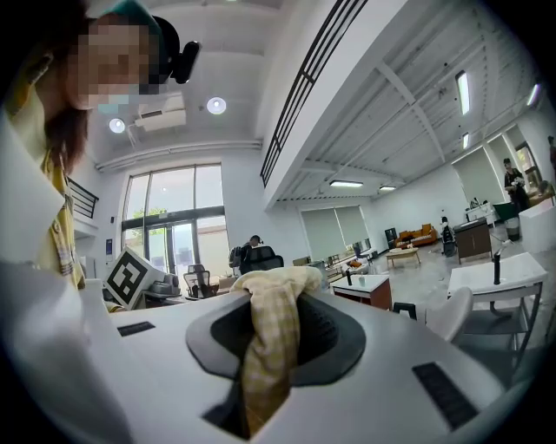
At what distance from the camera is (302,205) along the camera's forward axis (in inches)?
173.52

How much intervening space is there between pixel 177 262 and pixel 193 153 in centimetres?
352.7

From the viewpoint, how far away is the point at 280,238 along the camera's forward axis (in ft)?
12.72

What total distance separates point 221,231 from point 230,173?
1859 mm

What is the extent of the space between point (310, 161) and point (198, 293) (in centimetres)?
338.2

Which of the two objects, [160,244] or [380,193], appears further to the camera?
[380,193]

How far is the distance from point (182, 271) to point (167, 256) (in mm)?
651

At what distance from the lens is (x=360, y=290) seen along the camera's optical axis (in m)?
1.13

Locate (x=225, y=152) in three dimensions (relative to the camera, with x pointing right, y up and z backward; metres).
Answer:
(-1.866, 2.465, -4.020)

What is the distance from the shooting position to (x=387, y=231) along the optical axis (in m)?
4.74

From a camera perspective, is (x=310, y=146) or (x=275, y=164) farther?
(x=275, y=164)

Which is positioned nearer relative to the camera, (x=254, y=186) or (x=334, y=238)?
(x=254, y=186)

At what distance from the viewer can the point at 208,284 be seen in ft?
7.52

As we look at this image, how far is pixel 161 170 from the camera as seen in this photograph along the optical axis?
348.3cm

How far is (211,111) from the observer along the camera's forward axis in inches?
103.02

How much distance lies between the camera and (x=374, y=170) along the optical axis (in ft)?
10.44

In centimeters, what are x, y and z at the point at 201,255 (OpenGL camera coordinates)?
(-222.3, -92.1, -339.2)
